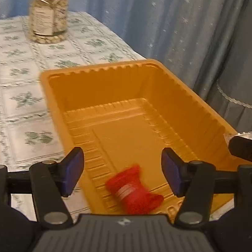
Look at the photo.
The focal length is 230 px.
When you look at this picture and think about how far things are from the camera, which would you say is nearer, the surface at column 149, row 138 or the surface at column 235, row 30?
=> the surface at column 149, row 138
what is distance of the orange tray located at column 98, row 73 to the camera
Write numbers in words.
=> fourteen inches
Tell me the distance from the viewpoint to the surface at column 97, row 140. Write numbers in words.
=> thirteen inches
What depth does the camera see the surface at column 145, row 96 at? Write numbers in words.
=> sixteen inches
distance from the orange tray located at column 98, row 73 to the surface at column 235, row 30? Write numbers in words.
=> forty-four inches
